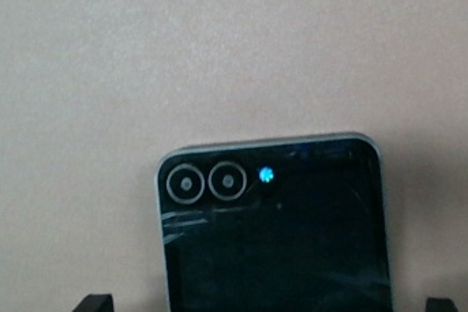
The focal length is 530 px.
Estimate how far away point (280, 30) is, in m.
0.179
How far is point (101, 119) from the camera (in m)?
0.181
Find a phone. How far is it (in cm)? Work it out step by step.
Pixel: (273, 229)
Opposite edges: (166, 277), (388, 257)
Span in pixels = √((388 - 166)² + (277 - 257)²) = 223 px
Real span ≈ 7.1 cm
Distance from the camera = focal length × real span / span in pixels = 530 × 7.1 / 223 = 16.9 cm
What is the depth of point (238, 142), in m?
0.178
